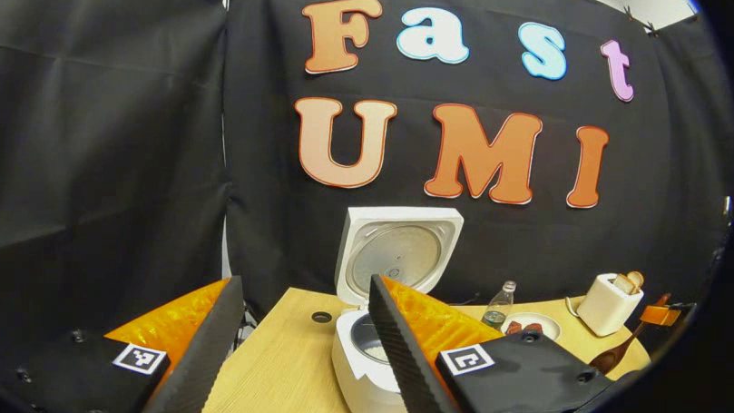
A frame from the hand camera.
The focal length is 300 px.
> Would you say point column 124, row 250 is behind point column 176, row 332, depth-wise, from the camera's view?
yes
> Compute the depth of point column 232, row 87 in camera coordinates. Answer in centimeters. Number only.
86.9
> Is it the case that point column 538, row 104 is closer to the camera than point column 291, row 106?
yes
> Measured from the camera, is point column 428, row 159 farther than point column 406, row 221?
yes
